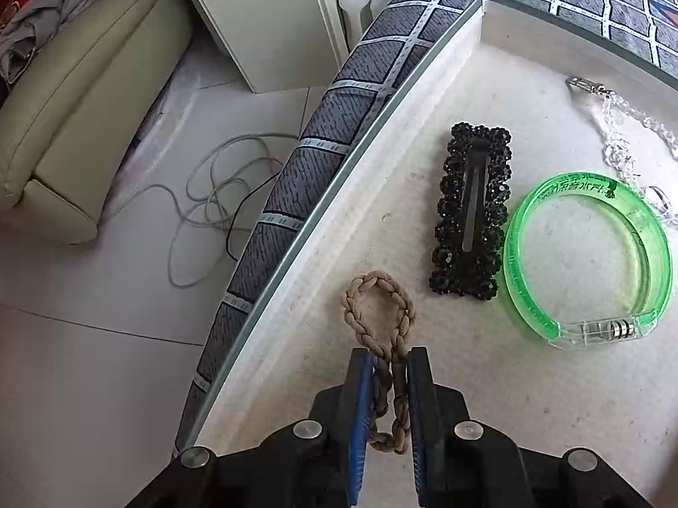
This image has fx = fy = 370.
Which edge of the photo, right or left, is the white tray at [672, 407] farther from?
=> Left
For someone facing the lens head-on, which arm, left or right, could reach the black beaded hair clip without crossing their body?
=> Left
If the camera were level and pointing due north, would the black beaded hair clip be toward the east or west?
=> East
